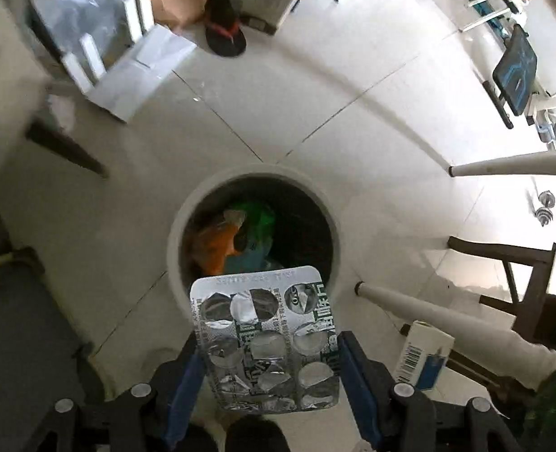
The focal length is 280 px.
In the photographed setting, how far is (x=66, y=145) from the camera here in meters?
0.286

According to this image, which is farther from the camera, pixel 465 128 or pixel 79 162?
pixel 465 128

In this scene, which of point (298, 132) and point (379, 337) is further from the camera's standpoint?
point (379, 337)

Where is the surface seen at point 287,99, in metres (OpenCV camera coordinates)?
(0.026, -0.320, 0.650)

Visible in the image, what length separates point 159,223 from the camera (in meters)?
0.559

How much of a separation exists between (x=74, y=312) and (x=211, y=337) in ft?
1.978

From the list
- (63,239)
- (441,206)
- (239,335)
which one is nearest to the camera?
(239,335)

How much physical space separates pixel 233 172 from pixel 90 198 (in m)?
0.390

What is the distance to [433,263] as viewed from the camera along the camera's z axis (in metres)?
0.814

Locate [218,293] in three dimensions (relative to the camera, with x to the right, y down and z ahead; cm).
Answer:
(-2.5, 2.8, 11.2)

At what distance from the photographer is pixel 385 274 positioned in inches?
29.39

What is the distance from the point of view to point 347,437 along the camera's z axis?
29.04 inches

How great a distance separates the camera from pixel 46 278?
0.464 meters

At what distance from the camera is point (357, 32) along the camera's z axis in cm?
72.5

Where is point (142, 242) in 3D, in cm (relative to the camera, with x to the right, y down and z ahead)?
(-29.3, 3.0, 54.7)

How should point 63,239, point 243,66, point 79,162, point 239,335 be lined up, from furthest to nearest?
point 243,66, point 63,239, point 79,162, point 239,335

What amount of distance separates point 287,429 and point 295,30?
1.176 metres

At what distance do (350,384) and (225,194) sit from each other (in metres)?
0.344

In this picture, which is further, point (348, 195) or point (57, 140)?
point (348, 195)

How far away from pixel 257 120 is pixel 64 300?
62.1cm

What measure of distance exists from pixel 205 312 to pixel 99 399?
0.586m

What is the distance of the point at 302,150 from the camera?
2.169 feet

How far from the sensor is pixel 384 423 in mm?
58
